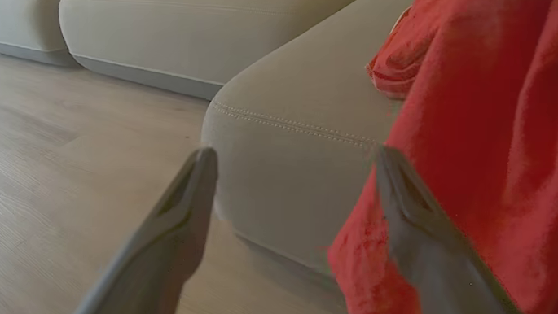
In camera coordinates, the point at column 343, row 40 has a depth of 62 cm.
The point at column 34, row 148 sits 124 cm from the camera.
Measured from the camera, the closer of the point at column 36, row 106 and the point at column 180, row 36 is the point at column 180, row 36.
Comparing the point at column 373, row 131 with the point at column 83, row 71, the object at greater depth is the point at column 83, row 71.
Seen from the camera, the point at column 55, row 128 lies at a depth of 133 cm.
